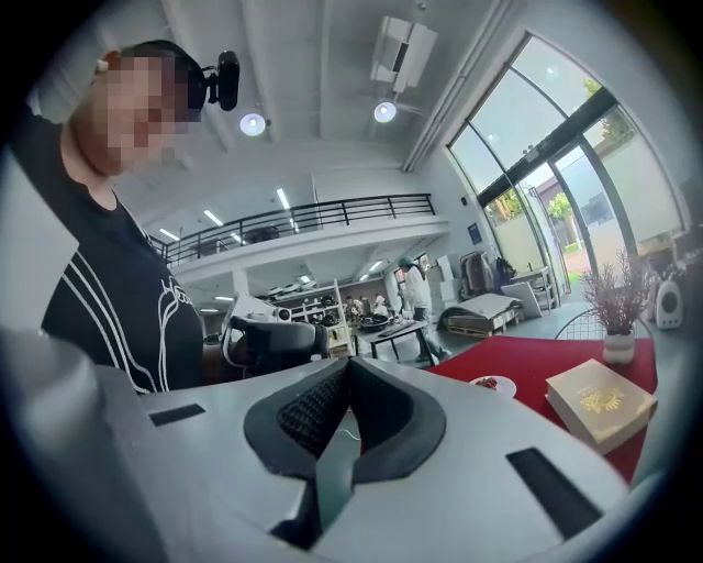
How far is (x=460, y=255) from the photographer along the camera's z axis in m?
3.807

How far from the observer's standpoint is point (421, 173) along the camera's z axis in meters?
4.442

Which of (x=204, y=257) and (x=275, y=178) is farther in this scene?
(x=275, y=178)

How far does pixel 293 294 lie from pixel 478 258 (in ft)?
13.178

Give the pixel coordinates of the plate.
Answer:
(505, 387)

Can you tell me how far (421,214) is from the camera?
4.317 metres

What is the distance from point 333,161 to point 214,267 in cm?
428.3

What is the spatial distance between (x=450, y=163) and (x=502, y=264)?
9.064 feet

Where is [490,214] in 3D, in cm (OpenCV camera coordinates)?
(310.0, -143.0, 296.1)

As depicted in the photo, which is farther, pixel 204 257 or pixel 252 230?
pixel 252 230

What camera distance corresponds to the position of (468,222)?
10.997 feet

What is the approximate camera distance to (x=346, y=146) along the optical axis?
439.6cm

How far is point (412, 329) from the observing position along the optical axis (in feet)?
4.991

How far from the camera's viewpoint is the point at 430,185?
13.966 feet

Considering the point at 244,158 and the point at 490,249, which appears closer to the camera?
the point at 490,249

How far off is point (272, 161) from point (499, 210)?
5992 mm

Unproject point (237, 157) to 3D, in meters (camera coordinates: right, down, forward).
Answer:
(-3.492, -3.690, 3.801)

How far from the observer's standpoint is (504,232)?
8.902 ft
